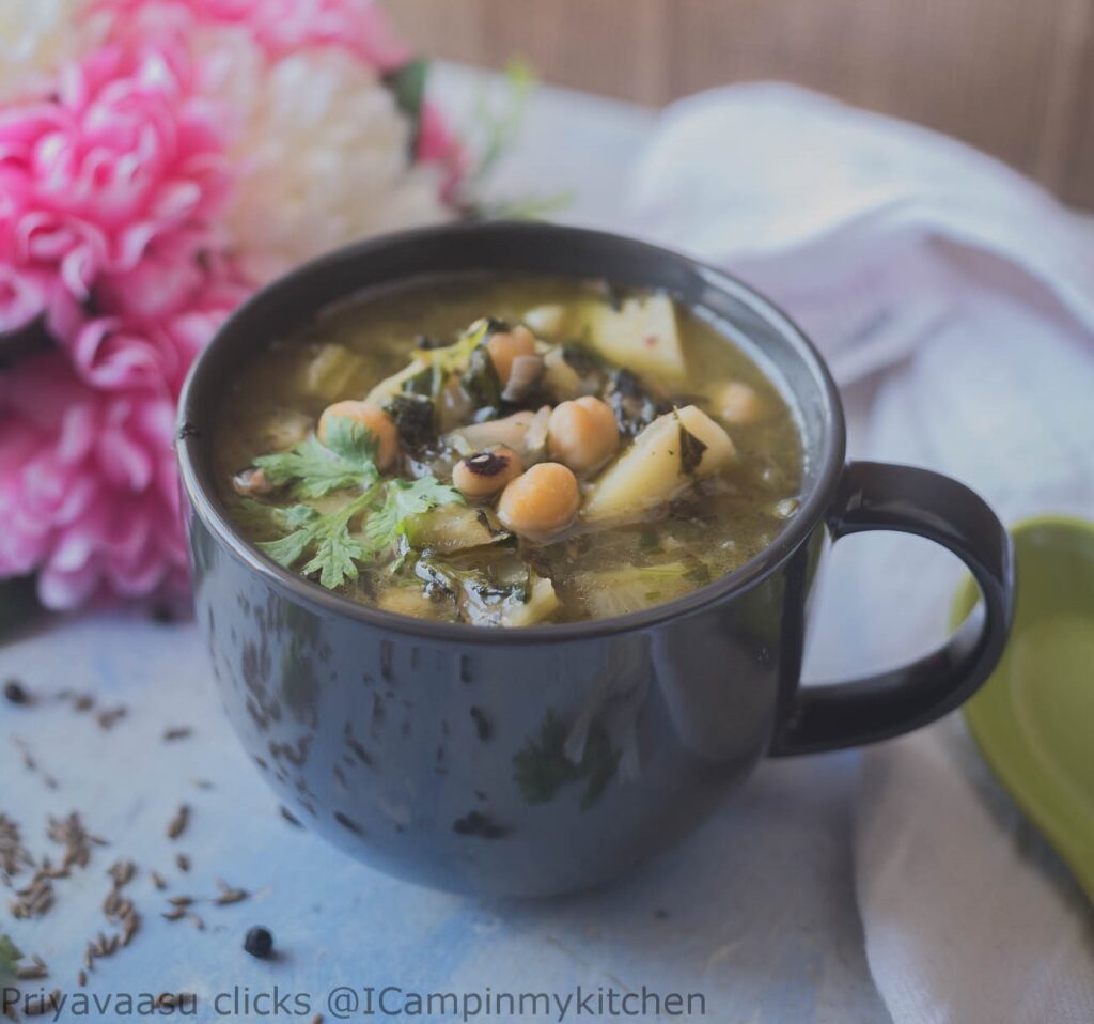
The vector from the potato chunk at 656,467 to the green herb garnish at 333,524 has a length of 5.2 centimeters.
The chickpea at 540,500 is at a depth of 32.2 centimeters.
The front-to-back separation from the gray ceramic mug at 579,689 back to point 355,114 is 12.6 centimeters.
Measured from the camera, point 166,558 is 40.0 centimeters away.
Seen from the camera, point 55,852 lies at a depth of 35.3 centimeters.
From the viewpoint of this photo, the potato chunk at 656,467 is 33.4 centimeters away.
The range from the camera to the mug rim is 29.0 centimeters.
